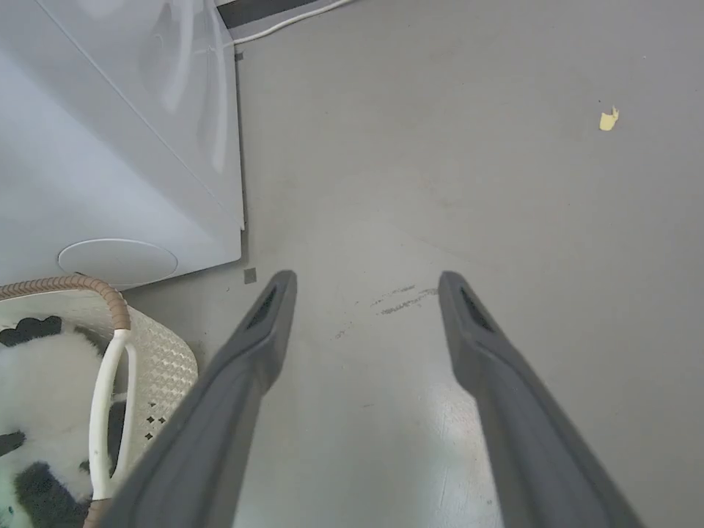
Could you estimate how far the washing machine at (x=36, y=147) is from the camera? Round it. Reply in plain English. 24 centimetres from the camera.
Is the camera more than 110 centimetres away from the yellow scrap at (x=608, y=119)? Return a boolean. false
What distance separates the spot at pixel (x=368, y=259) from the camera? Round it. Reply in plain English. About 44 centimetres from the camera.
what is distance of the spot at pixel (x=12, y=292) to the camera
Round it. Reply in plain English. It's roughly 32 centimetres from the lens.
